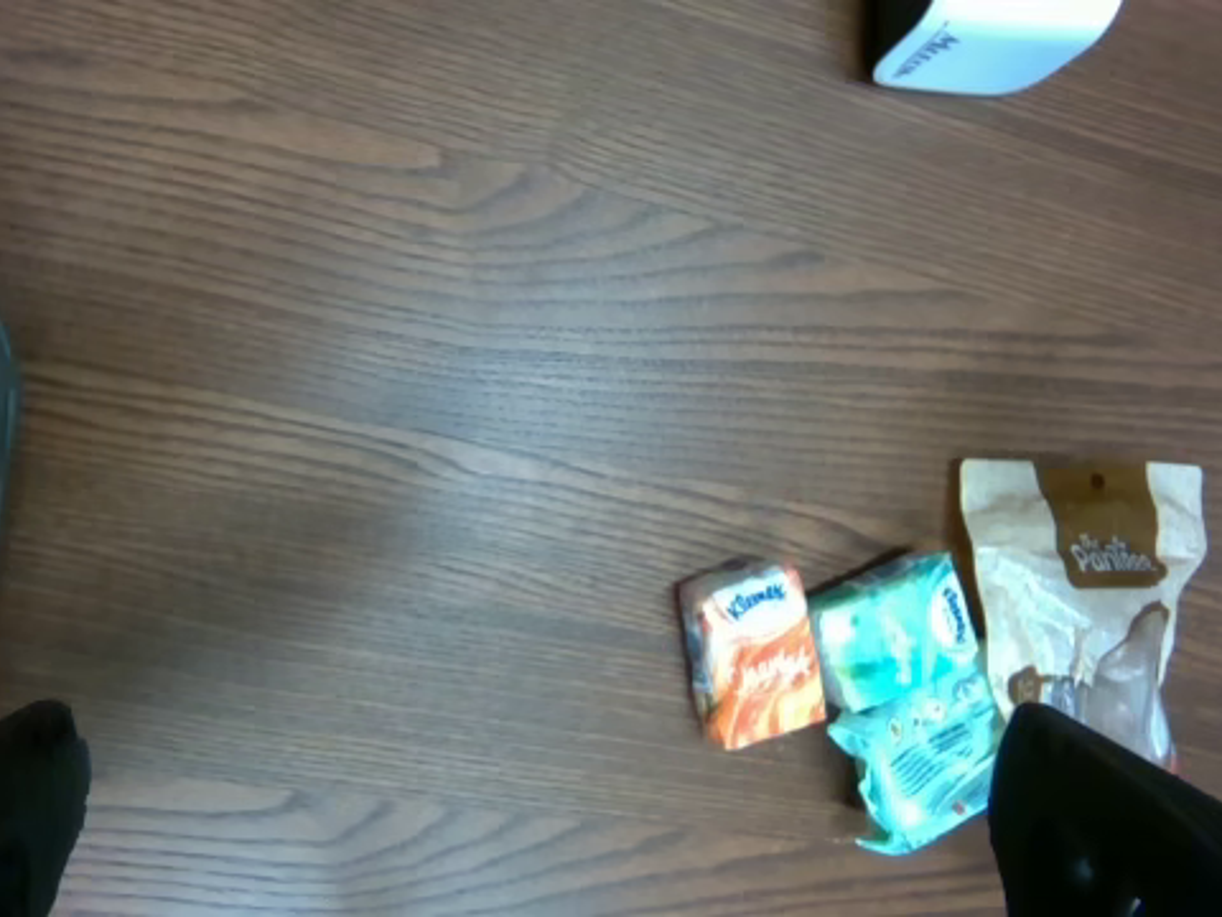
Along its longest axis, how long is the orange packet at pixel column 744, row 612, in inches? Reply in plain English.

In the real world, the longest dimension of the orange packet at pixel column 744, row 612 is about 3.1in.

In the real world, how wide is the orange packet at pixel column 744, row 612, in inches? Reply in plain English.

A grasp on the orange packet at pixel column 744, row 612 requires a jaw opening of about 2.2in.

Depth to the orange packet at pixel column 744, row 612, please. [inches] Reply in plain English.

The orange packet at pixel column 744, row 612 lies at roughly 14.2in from the camera.

